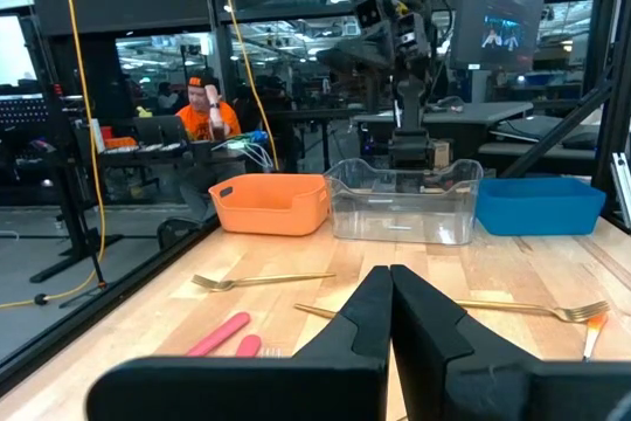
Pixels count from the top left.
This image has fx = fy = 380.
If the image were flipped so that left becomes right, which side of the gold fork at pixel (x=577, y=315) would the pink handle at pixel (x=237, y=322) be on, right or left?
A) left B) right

B

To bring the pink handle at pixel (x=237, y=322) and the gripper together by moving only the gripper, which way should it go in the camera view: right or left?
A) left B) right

A

